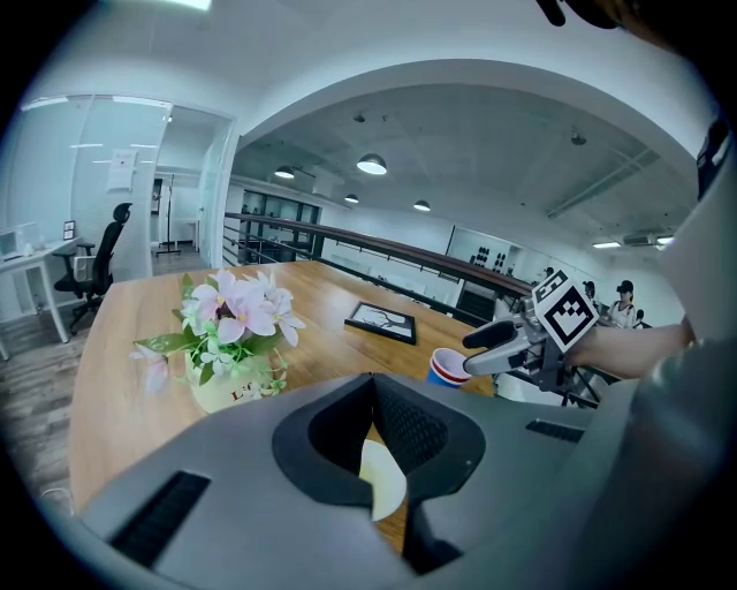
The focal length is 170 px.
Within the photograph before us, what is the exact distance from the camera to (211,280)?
176 mm

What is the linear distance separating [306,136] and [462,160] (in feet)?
12.00

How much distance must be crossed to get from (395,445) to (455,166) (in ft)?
16.10

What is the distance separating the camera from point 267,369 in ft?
0.76

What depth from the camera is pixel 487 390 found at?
33.3cm

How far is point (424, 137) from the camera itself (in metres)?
2.73

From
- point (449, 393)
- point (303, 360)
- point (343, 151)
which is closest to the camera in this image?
point (449, 393)

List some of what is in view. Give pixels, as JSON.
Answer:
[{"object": "yellow cup", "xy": [380, 478]}]

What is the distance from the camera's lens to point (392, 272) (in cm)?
592.9

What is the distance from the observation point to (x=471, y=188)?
3928 mm

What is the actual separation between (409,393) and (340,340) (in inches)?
13.57

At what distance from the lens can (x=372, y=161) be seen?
8.199ft

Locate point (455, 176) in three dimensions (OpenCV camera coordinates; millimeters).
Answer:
(2230, -3008, 3744)

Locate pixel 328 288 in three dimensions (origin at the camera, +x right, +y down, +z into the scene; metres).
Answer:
(-0.163, -0.017, 0.690)

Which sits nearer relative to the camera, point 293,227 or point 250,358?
point 250,358

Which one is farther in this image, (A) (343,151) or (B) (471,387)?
(A) (343,151)

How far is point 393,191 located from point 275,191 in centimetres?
381.1

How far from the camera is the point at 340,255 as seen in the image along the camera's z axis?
6526mm
